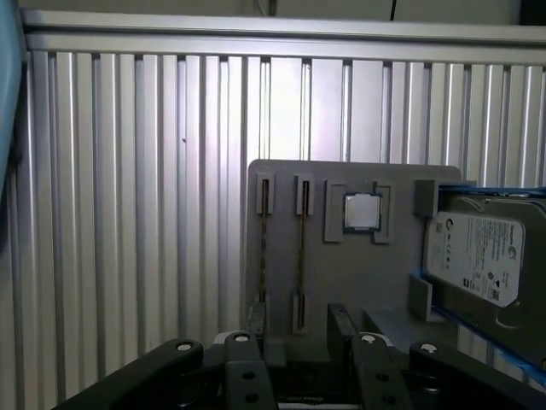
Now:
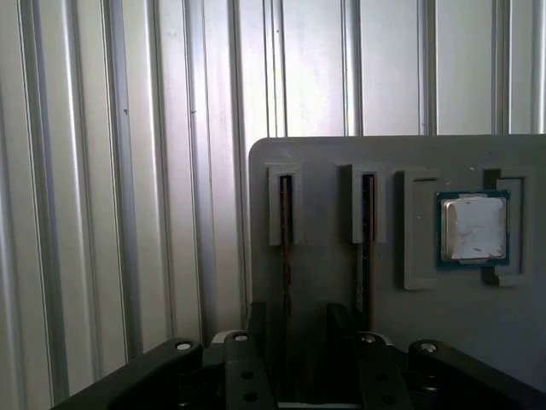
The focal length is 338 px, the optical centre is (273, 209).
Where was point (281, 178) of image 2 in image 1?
[263, 180]
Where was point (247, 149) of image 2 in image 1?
[247, 165]
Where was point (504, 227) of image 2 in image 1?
[378, 211]
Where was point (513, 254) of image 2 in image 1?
[383, 226]
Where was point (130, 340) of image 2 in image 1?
[179, 264]
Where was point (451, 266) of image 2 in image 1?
[350, 230]
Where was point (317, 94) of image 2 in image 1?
[286, 137]
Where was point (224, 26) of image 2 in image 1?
[238, 99]
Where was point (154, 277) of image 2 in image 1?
[194, 230]
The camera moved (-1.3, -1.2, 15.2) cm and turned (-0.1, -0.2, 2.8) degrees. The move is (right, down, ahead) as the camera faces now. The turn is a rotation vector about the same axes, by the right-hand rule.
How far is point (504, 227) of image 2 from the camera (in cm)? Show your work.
Match in image 1: (378, 211)
Lens distortion: small
Corrected for the turn = (378, 211) rotated by (0.1, 0.2, -2.8) degrees = (379, 205)
Disparity in x = 379 - 504 = -125 px
Pixels from centre = 379 - 273 = 106 px
Depth = (focal length * move right - pixels from centre * move ahead) / disparity = (338 * (-1.3) - 106 * 15.2) / (-125) = (-439.4 - 1611.2) / (-125) = -2050.6 / (-125) = 16.4 cm
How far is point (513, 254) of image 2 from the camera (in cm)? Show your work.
Match in image 1: (383, 226)
Lens distortion: small
Corrected for the turn = (383, 226) rotated by (0.1, 0.2, -2.8) degrees = (385, 220)
Disparity in x = 385 - 513 = -128 px
Pixels from centre = 385 - 273 = 112 px
Depth = (focal length * move right - pixels from centre * move ahead) / disparity = (338 * (-1.3) - 112 * 15.2) / (-128) = (-439.4 - 1702.4) / (-128) = -2141.8 / (-128) = 16.7 cm
